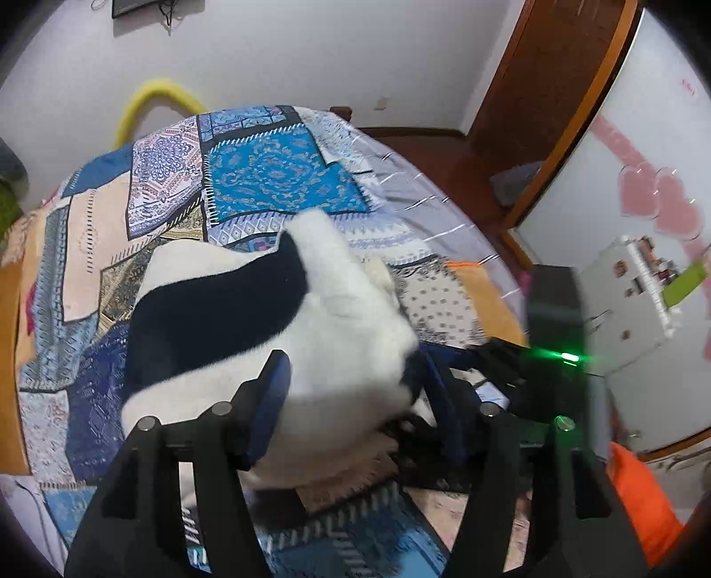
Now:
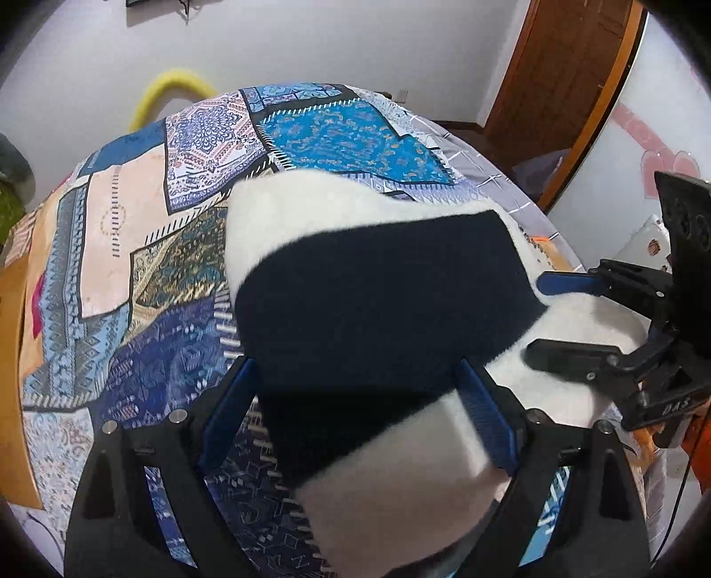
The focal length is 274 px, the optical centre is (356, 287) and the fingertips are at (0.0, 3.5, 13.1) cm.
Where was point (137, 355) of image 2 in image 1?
[95, 355]
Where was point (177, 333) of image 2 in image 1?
[117, 343]
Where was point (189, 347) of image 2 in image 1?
[122, 353]
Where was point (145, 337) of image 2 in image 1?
[100, 343]
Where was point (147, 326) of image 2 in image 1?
[104, 334]
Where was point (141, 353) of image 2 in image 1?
[98, 354]
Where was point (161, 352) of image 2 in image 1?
[108, 355]
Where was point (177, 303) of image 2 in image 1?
[121, 320]
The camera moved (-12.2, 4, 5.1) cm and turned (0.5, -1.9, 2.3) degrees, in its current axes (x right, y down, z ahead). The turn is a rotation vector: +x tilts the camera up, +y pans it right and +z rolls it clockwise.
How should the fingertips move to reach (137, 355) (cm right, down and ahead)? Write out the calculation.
In image 1: (95, 355)
Lens distortion: too large to triangulate
Depth: about 15.6 cm
Right of the camera: about -17.0 cm
Down from the camera: about 5.3 cm
Offset = (right, down, depth) - fingertips = (-17.0, 5.3, 15.6) - (0.0, 3.5, 13.1) = (-17.0, 1.8, 2.5) cm
Would the fingertips close on that exact spot? no
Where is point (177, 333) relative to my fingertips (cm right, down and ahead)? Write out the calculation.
In image 1: (117, 343)
Lens distortion: too large to triangulate
Depth: about 16.5 cm
Right of the camera: about -12.9 cm
Down from the camera: about 3.3 cm
Offset = (right, down, depth) - fingertips = (-12.9, 3.3, 16.5) - (0.0, 3.5, 13.1) = (-12.9, -0.2, 3.4) cm
Would the fingertips close on that exact spot? no
